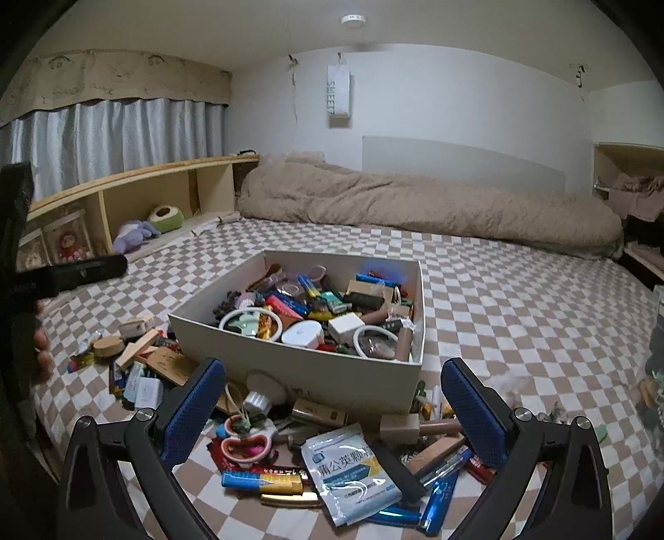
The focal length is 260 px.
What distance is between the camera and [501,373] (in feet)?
1.040

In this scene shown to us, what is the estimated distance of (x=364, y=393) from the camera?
0.232 metres

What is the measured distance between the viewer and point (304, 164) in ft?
3.660

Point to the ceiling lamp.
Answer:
(353,19)

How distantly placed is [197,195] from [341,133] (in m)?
0.844

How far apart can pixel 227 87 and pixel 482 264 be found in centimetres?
171.1

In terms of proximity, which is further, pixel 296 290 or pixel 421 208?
pixel 421 208

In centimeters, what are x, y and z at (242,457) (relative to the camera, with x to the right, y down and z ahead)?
(-9.8, 18.3, 21.4)

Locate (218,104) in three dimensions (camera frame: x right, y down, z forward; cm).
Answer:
(-71.3, -111.4, 116.0)

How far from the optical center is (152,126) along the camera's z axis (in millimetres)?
809

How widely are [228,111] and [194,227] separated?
0.943m

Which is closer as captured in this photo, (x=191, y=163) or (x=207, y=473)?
(x=207, y=473)

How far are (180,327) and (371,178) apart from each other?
1042mm

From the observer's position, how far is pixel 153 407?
24.0 centimetres

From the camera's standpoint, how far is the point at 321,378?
0.782 ft

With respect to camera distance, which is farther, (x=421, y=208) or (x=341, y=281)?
(x=421, y=208)

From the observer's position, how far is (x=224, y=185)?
1.122 metres

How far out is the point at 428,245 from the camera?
0.846 m
